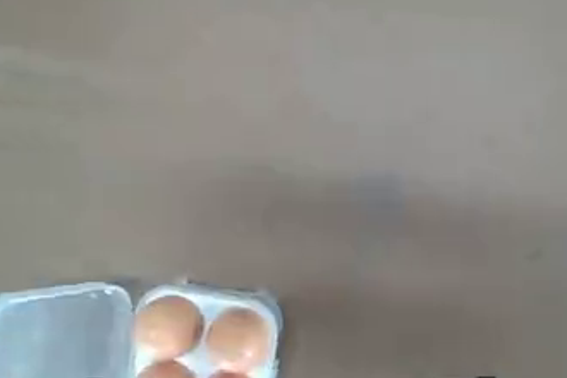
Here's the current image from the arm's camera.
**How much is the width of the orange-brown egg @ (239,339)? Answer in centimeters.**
4.4 cm

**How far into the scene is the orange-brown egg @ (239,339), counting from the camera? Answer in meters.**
0.454 m

